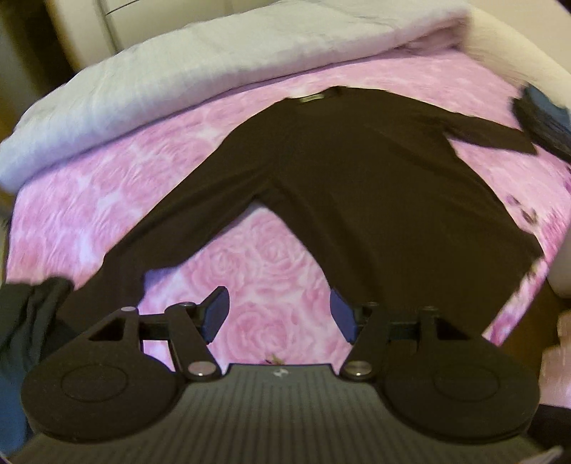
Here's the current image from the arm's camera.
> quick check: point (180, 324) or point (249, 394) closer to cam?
point (249, 394)
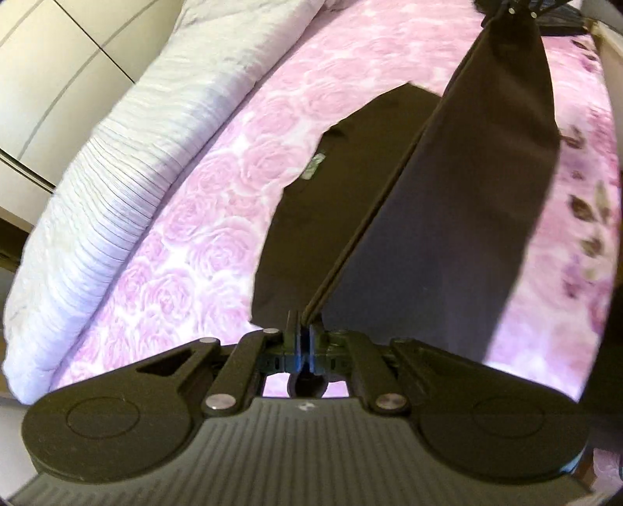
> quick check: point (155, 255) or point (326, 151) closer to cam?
point (326, 151)
